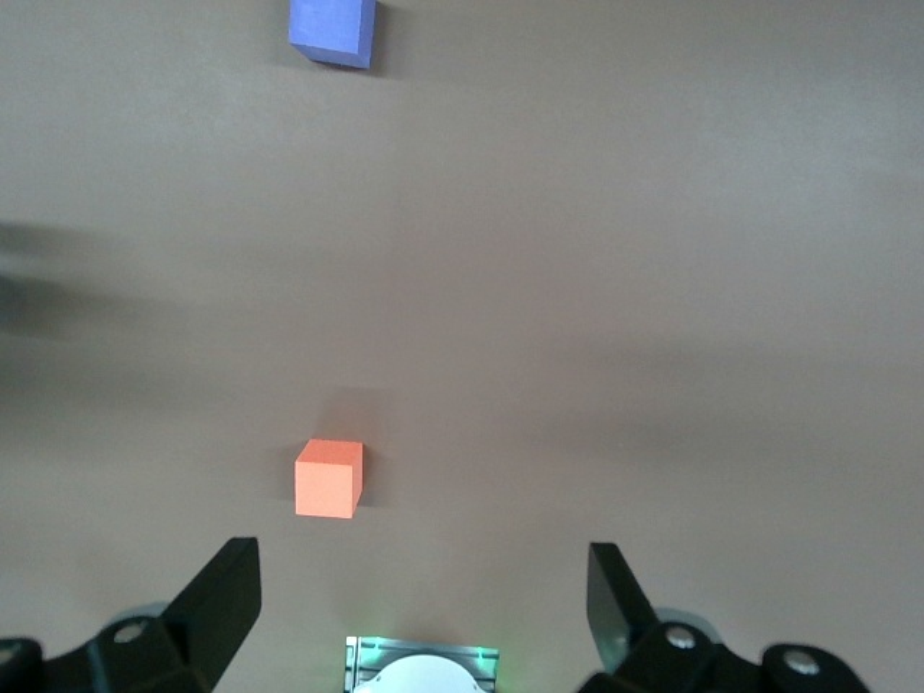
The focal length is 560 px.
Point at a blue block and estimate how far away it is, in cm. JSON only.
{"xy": [332, 29], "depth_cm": 47.3}
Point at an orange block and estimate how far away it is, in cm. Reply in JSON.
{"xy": [328, 465], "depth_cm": 58.5}
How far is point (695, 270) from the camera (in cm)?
58.7
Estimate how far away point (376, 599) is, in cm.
69.7
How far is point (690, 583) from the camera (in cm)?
69.2
